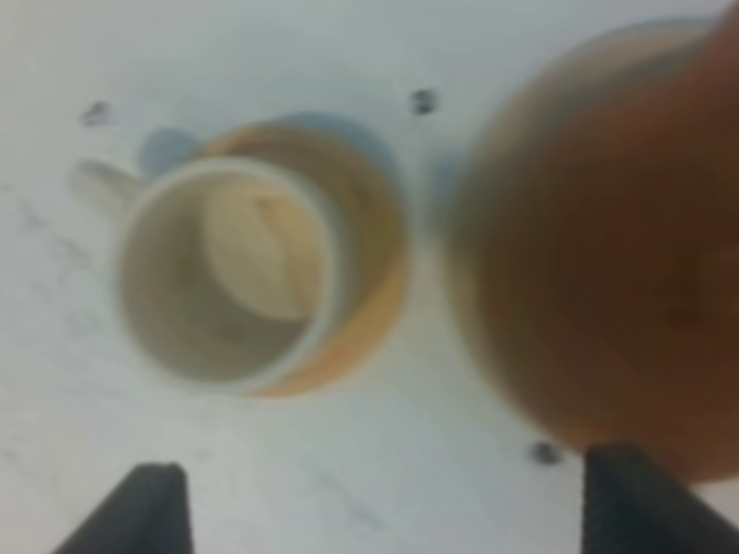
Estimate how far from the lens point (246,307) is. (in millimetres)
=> 255 millimetres
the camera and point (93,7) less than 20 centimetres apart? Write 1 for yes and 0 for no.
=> 0
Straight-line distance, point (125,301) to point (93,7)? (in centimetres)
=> 8.9 centimetres
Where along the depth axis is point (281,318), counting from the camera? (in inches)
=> 10.0 inches
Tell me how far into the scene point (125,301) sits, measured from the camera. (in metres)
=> 0.221 metres
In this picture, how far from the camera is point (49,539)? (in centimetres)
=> 10.6 centimetres
